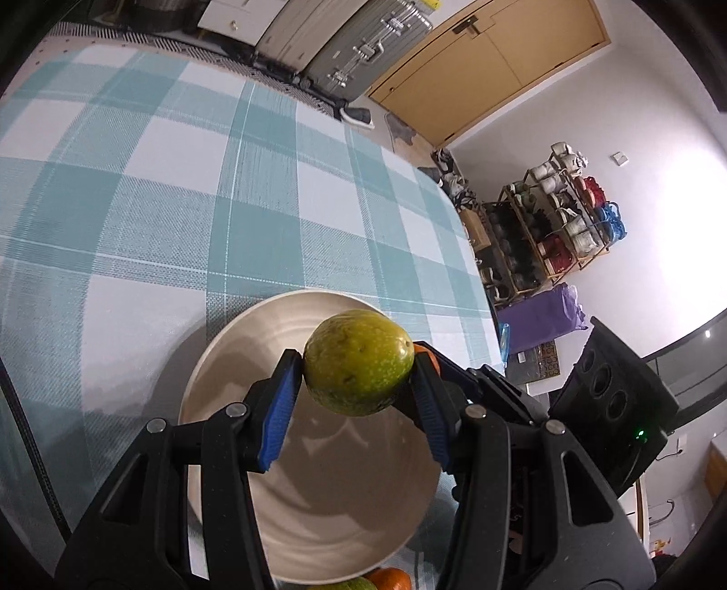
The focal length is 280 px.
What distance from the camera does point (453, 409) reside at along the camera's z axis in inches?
3.09

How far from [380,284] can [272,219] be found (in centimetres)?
11.7

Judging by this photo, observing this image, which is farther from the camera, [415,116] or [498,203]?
[415,116]

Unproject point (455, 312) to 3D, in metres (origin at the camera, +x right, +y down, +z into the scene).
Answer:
(0.129, 0.038, 0.347)

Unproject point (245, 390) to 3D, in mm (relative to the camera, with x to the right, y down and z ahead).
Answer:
(-63, 60, 141)

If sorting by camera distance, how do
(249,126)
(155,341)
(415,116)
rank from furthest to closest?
(415,116), (249,126), (155,341)

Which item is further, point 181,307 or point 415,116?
point 415,116

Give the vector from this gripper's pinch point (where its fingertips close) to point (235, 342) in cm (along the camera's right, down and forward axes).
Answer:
(-6.4, -0.4, 0.5)

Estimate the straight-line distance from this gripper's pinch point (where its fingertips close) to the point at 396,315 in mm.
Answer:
139

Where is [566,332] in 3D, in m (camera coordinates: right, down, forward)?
(1.131, 0.265, 1.179)

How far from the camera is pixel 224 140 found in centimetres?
20.0

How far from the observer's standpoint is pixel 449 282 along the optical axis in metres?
0.367

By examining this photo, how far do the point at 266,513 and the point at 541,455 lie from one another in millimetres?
146

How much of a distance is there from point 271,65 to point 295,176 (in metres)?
1.340

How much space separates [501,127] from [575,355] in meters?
1.879

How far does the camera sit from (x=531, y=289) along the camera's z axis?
141.6cm

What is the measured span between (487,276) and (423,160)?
0.959 m

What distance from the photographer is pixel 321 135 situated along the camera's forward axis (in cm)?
30.1

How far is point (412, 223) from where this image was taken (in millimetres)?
358

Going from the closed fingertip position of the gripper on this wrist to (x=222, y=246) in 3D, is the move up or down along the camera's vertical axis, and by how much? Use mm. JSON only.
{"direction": "up", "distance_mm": 60}

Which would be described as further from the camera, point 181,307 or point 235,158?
point 235,158

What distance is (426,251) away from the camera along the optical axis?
35.4 cm

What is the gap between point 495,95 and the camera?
5.598 ft

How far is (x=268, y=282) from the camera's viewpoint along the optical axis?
0.609 feet

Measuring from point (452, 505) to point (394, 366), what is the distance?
246mm

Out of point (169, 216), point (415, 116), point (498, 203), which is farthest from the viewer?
point (415, 116)

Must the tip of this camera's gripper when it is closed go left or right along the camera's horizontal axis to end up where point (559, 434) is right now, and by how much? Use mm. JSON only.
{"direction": "right", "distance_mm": 62}
